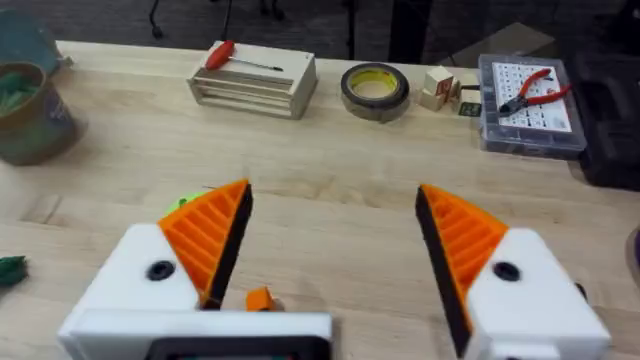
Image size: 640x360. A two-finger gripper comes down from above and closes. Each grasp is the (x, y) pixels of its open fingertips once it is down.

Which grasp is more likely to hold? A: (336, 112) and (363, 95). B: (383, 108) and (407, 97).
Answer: A

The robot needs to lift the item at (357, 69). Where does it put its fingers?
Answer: [[379, 89], [409, 80]]

